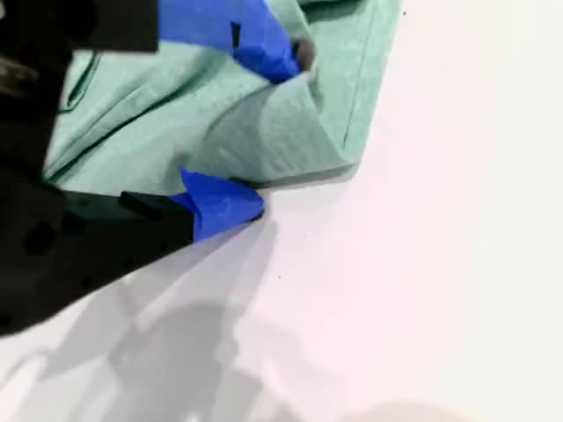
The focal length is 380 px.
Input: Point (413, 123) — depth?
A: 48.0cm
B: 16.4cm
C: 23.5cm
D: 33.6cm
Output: B
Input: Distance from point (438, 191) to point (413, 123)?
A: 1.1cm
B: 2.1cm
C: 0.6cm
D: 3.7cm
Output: D
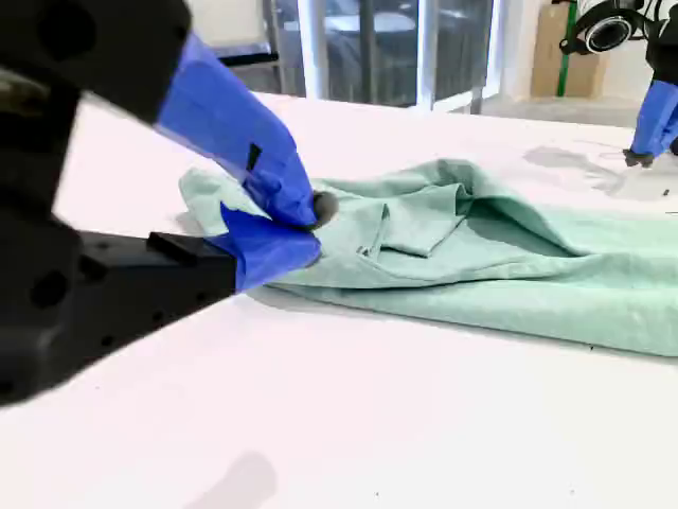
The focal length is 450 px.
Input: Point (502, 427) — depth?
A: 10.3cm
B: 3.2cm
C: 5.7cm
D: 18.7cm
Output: D
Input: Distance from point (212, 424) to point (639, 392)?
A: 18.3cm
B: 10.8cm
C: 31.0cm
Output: A
